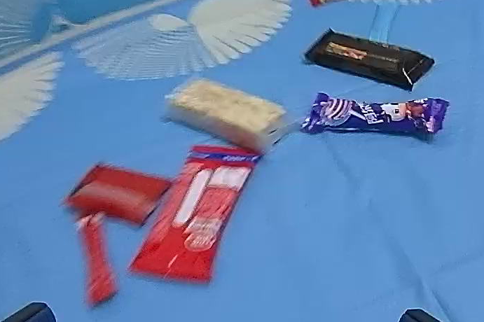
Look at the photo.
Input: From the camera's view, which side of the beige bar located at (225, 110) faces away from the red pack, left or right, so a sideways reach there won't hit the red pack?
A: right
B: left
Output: A
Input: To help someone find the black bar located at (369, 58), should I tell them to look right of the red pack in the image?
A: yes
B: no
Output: A
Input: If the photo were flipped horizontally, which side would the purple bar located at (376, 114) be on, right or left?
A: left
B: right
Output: A
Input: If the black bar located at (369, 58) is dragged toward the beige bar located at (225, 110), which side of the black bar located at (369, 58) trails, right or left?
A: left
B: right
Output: B
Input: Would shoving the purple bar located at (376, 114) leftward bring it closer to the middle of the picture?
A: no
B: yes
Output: B
